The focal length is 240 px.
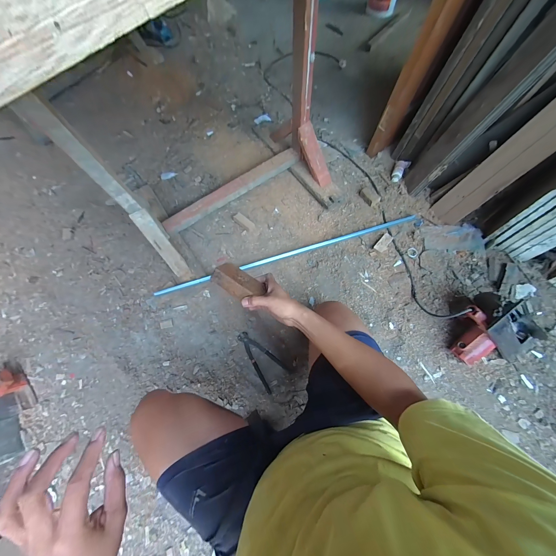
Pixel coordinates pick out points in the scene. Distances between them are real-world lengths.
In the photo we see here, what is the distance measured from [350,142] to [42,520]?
4.663 ft

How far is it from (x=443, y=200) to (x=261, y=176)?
2.459ft

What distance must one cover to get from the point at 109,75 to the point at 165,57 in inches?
12.90

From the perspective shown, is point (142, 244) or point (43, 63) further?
point (142, 244)

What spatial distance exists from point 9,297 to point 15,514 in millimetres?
1101

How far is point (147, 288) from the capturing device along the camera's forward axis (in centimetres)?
94.3

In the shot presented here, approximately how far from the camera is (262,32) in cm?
152.8

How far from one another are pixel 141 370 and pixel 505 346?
1.219 metres

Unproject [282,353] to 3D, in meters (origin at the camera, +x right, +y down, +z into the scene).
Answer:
(0.015, 0.262, 0.834)

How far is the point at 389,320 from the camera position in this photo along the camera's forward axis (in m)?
0.867

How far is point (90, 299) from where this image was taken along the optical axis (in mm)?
946

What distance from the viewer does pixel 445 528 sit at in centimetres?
18.8

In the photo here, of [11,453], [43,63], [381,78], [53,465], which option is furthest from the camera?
[381,78]

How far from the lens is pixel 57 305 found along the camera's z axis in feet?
3.089

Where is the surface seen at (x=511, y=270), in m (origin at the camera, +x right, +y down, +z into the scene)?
(0.846, -0.029, 0.869)

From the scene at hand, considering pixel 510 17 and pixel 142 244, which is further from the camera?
pixel 142 244

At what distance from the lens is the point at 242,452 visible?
47.7 centimetres

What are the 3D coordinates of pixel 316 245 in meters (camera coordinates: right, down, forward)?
(0.154, -0.130, 0.964)

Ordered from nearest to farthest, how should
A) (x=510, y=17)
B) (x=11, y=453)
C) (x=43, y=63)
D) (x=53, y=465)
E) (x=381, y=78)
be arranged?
(x=43, y=63) → (x=53, y=465) → (x=510, y=17) → (x=11, y=453) → (x=381, y=78)

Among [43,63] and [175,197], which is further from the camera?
[175,197]

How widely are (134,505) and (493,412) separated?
3.754 ft

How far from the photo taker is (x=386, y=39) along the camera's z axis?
1.393 meters

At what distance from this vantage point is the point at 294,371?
2.670 feet
